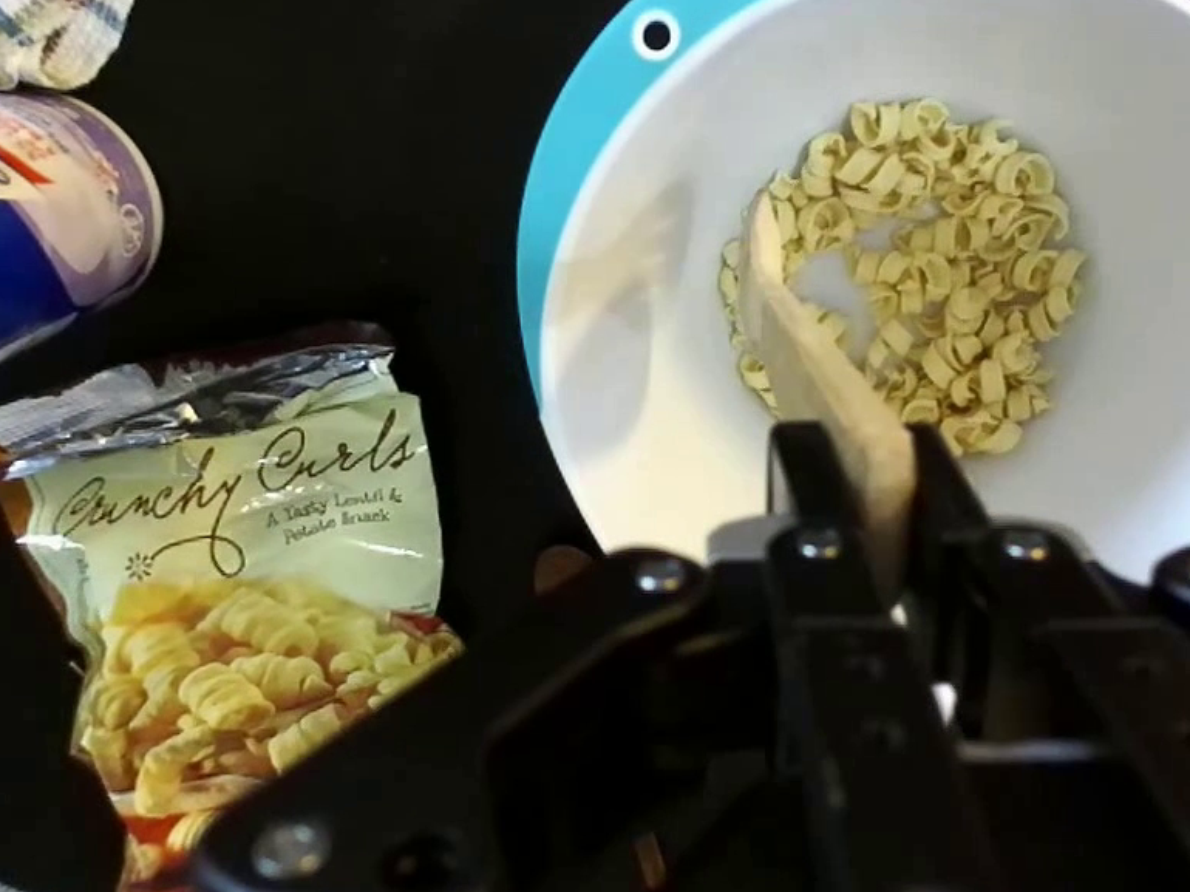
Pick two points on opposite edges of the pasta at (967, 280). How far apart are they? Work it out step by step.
Real size ≈ 15.1 cm
Edges: (845, 126), (1048, 383)
Size in the image = sqrt((1048 - 845)^2 + (383 - 126)^2) = 328 px
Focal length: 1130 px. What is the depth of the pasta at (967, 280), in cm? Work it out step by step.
Depth = focal length * real size / size in the image = 1130 * 15.1 / 328 = 52.0 cm
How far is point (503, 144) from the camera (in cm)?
53.1
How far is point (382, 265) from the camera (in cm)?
55.2
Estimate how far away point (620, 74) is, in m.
0.37
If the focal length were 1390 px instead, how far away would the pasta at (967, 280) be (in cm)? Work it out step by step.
Depth = focal length * real size / size in the image = 1390 * 15.1 / 328 = 64.0 cm
